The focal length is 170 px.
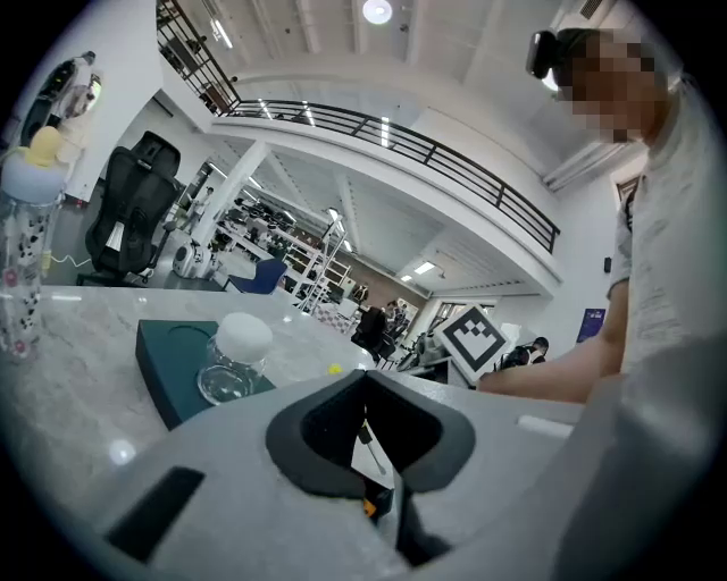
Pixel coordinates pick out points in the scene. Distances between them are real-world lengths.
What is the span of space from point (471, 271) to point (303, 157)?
413.2 cm

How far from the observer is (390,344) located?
3058 mm

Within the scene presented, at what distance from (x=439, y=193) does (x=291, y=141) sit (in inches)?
96.48

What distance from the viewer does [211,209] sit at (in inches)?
86.32

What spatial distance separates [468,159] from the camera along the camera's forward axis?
86.26 inches

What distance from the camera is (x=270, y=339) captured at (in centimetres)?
18.9

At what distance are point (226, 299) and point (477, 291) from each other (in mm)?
5083

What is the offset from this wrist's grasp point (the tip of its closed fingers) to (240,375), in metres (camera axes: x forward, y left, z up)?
(0.044, 0.144, -0.045)

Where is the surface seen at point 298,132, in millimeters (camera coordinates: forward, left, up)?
(2097, 1040, 2466)

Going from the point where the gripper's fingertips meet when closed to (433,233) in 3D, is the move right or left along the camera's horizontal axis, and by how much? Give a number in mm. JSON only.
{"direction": "right", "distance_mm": 1365}

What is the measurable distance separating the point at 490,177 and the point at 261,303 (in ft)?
11.546

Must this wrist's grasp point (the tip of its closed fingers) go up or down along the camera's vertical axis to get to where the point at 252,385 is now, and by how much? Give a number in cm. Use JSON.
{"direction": "down", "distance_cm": 7.0}

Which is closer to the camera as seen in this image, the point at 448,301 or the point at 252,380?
the point at 252,380

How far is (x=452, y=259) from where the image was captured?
3.641 metres

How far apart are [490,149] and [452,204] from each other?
215.9cm

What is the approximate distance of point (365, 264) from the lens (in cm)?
547.7

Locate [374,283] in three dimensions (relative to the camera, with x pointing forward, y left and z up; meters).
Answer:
(5.402, -0.343, 0.096)

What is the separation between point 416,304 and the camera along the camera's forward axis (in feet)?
17.373

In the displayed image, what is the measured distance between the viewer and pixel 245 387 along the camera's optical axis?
0.163 meters

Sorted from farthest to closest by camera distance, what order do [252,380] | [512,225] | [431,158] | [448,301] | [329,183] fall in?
[448,301] → [329,183] → [431,158] → [512,225] → [252,380]

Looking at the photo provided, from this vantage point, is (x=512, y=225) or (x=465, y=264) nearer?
(x=512, y=225)

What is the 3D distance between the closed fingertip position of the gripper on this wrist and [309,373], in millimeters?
416

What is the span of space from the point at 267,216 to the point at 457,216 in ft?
8.812

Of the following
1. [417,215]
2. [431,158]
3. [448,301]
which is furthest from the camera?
[448,301]

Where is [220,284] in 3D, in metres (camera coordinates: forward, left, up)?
(2.197, 2.184, 0.028)

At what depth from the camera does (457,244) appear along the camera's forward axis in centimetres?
301.6

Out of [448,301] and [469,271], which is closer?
[469,271]
